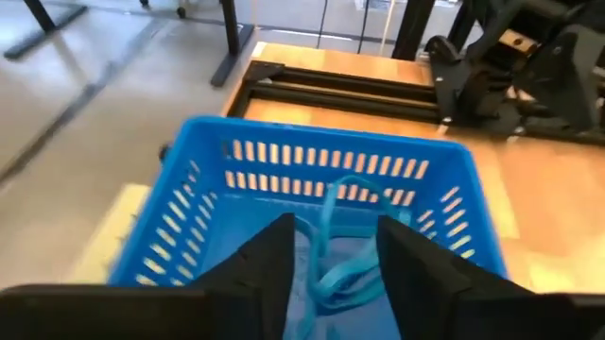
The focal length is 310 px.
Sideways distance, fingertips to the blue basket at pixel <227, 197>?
Estimate: 2.2 inches to the left.

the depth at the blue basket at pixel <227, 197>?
The blue basket at pixel <227, 197> sits about 7.1 inches away.

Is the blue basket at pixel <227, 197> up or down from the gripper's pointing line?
In the tool frame, the vertical direction toward the blue basket at pixel <227, 197> is down.

